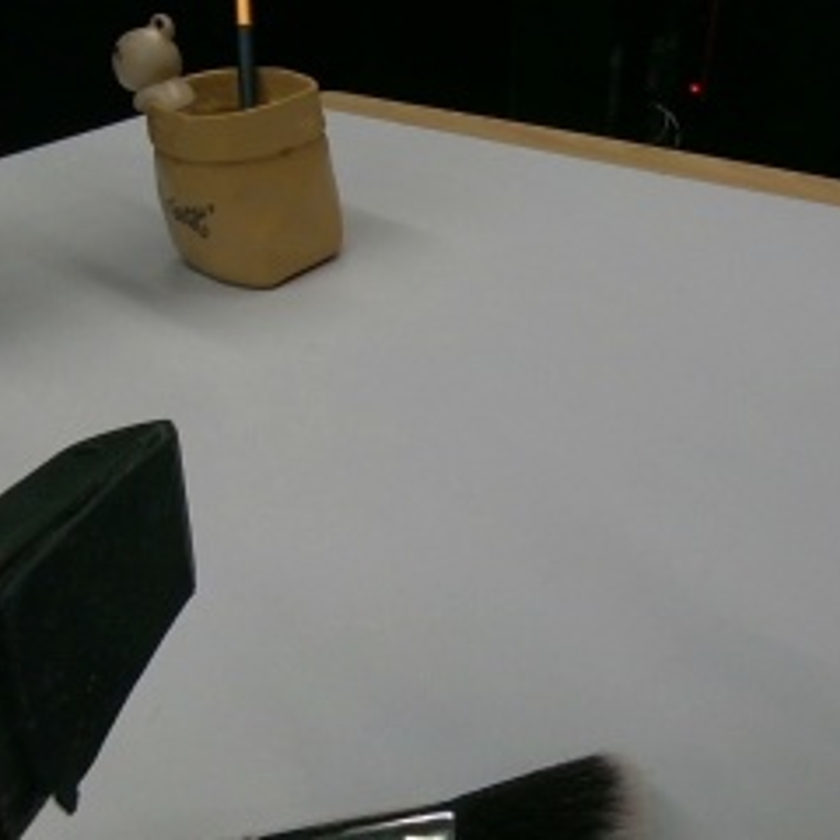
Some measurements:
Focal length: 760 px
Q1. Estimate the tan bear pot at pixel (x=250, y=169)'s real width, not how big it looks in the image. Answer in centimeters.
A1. 7.7 centimeters

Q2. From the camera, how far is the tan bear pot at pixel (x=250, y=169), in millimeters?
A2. 309 millimeters

